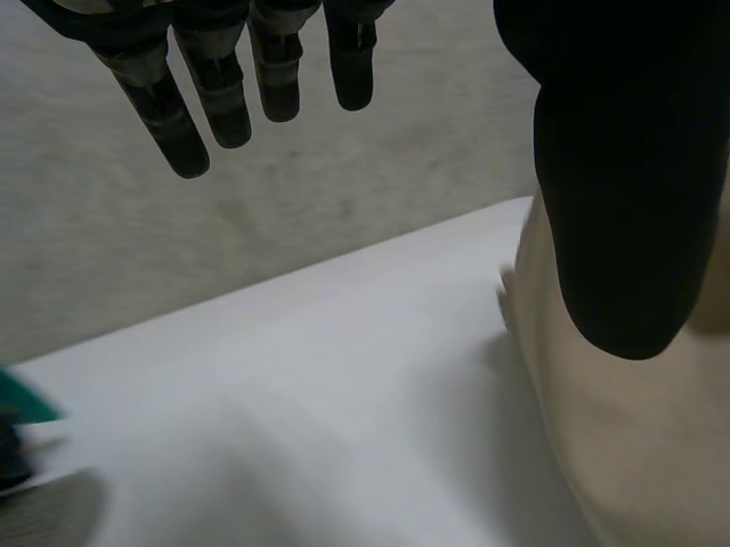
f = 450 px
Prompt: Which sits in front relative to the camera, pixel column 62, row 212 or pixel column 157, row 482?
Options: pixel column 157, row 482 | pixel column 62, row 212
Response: pixel column 157, row 482

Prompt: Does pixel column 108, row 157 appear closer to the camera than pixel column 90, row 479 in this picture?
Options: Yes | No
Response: No

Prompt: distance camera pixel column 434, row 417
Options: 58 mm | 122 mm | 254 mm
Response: 254 mm

